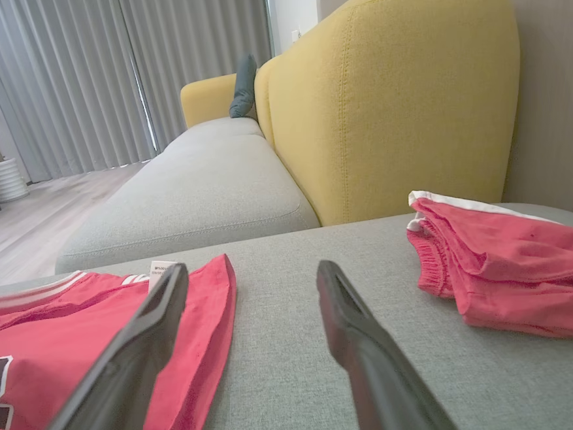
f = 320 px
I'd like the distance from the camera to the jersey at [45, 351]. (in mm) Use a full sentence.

In camera coordinates, the jersey at [45, 351] has a depth of 198 mm.

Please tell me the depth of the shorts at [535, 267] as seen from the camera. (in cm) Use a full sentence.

The shorts at [535, 267] appears at a camera distance of 22.6 cm.

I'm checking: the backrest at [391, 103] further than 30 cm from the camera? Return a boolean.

true

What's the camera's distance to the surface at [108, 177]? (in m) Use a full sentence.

Measured from the camera, the surface at [108, 177] is 3.101 m away.

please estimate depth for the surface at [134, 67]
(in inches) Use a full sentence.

The distance from the camera to the surface at [134, 67] is 131.4 in.

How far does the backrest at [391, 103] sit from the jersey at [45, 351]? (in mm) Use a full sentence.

Taking depth into account, the jersey at [45, 351] and the backrest at [391, 103] are 527 mm apart.

